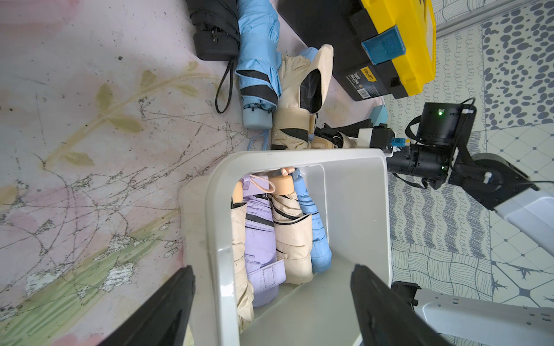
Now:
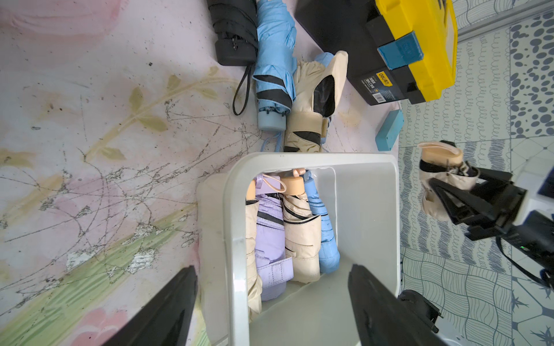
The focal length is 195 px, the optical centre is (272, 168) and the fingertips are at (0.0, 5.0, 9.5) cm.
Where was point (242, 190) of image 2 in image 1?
[228, 193]
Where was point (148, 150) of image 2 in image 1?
[121, 153]
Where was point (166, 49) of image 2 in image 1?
[138, 41]
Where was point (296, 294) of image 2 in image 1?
[289, 296]
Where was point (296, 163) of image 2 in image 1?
[284, 162]
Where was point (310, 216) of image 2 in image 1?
[300, 216]
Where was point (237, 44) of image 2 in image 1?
[218, 36]
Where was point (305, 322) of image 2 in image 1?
[299, 326]
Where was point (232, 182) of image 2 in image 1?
[215, 185]
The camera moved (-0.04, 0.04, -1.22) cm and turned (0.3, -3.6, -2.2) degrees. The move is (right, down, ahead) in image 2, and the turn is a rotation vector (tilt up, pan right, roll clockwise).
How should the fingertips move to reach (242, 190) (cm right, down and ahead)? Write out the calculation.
Match in image 1: (228, 193)
Lens distortion: small
With the camera's turn undone = (228, 193) rotated by (-0.3, 3.6, 2.2) degrees = (240, 192)
Parallax in x = 240 - 242 = -2 px, too small to triangulate
Depth by eye ~ 13.1 cm
Right of the camera = (x - centre x) * depth / focal length = (242 - 272) * 13.1 / 195 = -2.0 cm
Down from the camera = (y - centre y) * depth / focal length = (190 - 168) * 13.1 / 195 = 1.5 cm
Offset = (right, down, depth) - fingertips = (-2.0, 1.5, 13.1) - (0.0, 5.0, 9.5) = (-2.0, -3.5, 3.6) cm
Between the fingers? no
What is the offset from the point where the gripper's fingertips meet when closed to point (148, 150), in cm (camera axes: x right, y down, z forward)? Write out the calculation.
Match in image 1: (121, 153)
Lens distortion: small
With the camera's turn undone = (121, 153) rotated by (-0.3, 3.6, 2.2) degrees = (140, 149)
Parallax in x = 140 - 148 = -8 px, too small to triangulate
Depth by eye ~ 22.0 cm
Right of the camera ~ -14.1 cm
Down from the camera ~ -1.9 cm
Offset = (right, down, depth) - fingertips = (-14.1, -1.9, 22.0) - (0.0, 5.0, 9.5) = (-14.1, -6.9, 12.5) cm
Between the fingers? no
